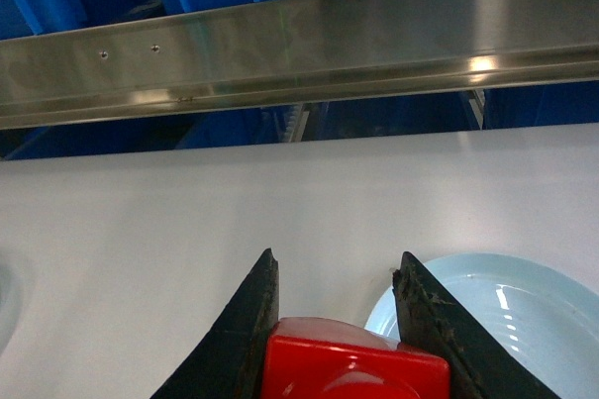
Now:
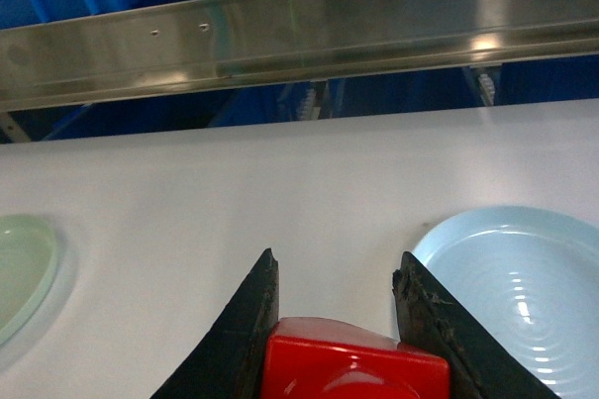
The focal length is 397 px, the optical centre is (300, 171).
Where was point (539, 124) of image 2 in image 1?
[521, 153]
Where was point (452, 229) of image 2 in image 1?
hidden
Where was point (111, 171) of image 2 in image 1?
[67, 197]
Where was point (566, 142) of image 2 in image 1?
[550, 174]
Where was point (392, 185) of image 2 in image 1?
[361, 221]
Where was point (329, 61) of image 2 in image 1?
[294, 86]
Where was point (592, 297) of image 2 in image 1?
[571, 365]
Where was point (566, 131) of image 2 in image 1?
[550, 161]
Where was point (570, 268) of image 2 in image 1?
[548, 328]
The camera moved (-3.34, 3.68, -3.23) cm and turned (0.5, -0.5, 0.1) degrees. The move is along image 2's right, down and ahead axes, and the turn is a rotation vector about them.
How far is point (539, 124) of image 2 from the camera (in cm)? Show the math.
Match in image 1: (521, 153)
Lens distortion: small
Corrected for the turn = (521, 153) rotated by (-0.5, 0.5, -0.1) degrees = (525, 156)
Shift in y = 156 - 124 = 32 px
Pixels from centre = 156 - 171 = -15 px
Depth = (focal length * move down - pixels from centre * move ahead) / shift = (397 * 3.68 - (-15) * (-3.23)) / 32 = (1460.96 - 48.45) / 32 = 1412.51 / 32 = 44.1 cm
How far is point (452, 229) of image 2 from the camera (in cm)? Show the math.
Match in image 1: hidden, so can't triangulate
Depth by eye: about 34.2 cm
